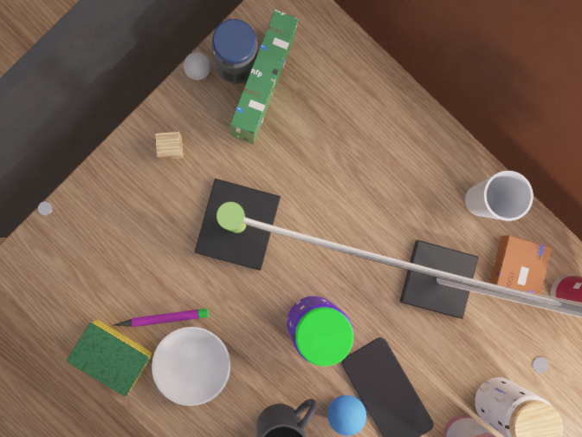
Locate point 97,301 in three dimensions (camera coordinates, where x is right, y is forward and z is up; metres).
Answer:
(-0.289, 0.846, -0.124)

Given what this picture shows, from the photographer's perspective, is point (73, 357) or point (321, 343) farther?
point (73, 357)

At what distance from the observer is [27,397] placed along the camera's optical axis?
144.8 centimetres

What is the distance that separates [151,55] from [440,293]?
0.615m

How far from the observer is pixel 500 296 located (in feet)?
2.143

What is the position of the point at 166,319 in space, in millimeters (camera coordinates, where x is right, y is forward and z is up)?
(-184, 840, -149)

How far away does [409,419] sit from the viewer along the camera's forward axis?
2.844 feet

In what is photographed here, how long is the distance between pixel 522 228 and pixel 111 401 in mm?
1098

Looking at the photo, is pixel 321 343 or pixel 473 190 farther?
pixel 473 190

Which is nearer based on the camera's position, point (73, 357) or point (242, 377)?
point (73, 357)

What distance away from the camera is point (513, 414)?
766 millimetres

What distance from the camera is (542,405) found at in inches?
29.93

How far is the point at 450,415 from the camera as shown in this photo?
88.0 cm

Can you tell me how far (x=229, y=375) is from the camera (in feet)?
2.732

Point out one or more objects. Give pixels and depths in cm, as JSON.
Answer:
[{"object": "phone", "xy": [387, 391], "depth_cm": 86.6}, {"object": "jar", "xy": [320, 331], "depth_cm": 73.7}, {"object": "box", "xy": [263, 77], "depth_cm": 78.4}, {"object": "sponge", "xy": [109, 357], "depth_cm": 80.9}]

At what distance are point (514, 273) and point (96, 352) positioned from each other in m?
0.623

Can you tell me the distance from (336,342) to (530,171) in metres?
0.548

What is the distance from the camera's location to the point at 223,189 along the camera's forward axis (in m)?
0.851
